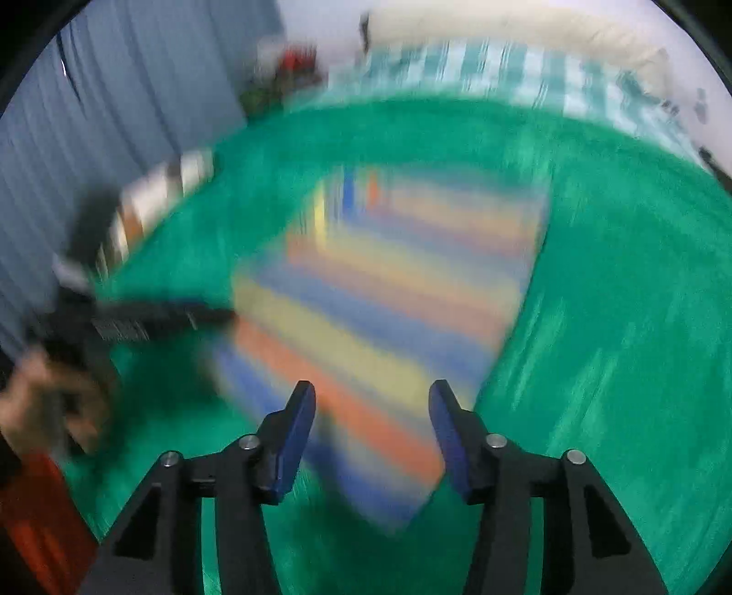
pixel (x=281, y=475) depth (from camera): 6.6 cm
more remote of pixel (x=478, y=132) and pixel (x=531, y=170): Pixel (x=478, y=132)
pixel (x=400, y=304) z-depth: 15.6 cm
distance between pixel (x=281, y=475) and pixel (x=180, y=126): 204.0 cm
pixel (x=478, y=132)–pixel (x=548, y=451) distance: 36.5 cm
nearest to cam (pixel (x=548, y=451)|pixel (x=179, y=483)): Pixel (x=179, y=483)
